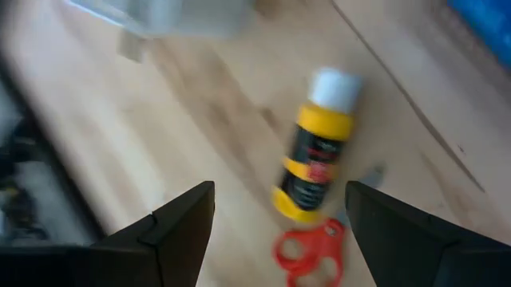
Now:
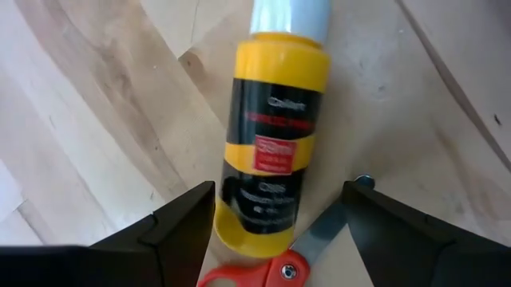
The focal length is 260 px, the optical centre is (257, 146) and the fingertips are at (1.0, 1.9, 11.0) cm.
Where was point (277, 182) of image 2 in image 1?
[317, 185]
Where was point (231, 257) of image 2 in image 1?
[292, 227]
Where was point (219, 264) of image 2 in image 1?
[285, 230]
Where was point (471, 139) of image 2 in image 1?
[443, 160]
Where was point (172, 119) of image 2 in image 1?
[255, 145]
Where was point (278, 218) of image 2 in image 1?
[314, 204]
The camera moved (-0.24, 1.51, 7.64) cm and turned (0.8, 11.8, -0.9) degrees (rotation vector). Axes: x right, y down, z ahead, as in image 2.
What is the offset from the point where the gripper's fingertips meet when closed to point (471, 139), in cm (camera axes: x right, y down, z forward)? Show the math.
In image 1: (443, 160)
Lens distortion: small
Without the rotation = (443, 160) rotated by (-0.8, -11.8, 0.9) degrees = (371, 164)
Parallax in x = 371 - 471 = -100 px
Pixels from centre = 371 - 257 = 114 px
Depth = (focal length * move right - pixels from centre * move ahead) / parallax = (260 * (-0.24) - 114 * 7.64) / (-100) = (-62.4 - 870.96) / (-100) = -933.36 / (-100) = 9.3 cm
Right of the camera = (x - centre x) * depth / focal length = (471 - 257) * 9.3 / 260 = 7.7 cm
Down from the camera = (y - centre y) * depth / focal length = (139 - 146) * 9.3 / 260 = -0.3 cm
Offset = (right, down, depth) - fingertips = (7.7, -0.3, 9.3) - (1.0, 1.9, 11.0) = (6.7, -2.2, -1.7) cm
Between the fingers? no
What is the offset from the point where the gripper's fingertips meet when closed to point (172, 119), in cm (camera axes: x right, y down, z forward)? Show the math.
In image 1: (255, 145)
Lens distortion: small
Without the rotation = (255, 145) rotated by (-0.8, -11.8, 0.9) degrees = (201, 148)
Parallax in x = 201 - 172 = 29 px
Pixels from centre = 201 - 257 = -56 px
Depth = (focal length * move right - pixels from centre * move ahead) / parallax = (260 * (-0.24) - (-56) * 7.64) / 29 = (-62.4 - (-427.84)) / 29 = 365.44 / 29 = 12.6 cm
Right of the camera = (x - centre x) * depth / focal length = (172 - 257) * 12.6 / 260 = -4.1 cm
Down from the camera = (y - centre y) * depth / focal length = (119 - 146) * 12.6 / 260 = -1.3 cm
Offset = (right, down, depth) - fingertips = (-4.1, -1.3, 12.6) - (1.0, 1.9, 11.0) = (-5.1, -3.2, 1.6) cm
Between the fingers? no
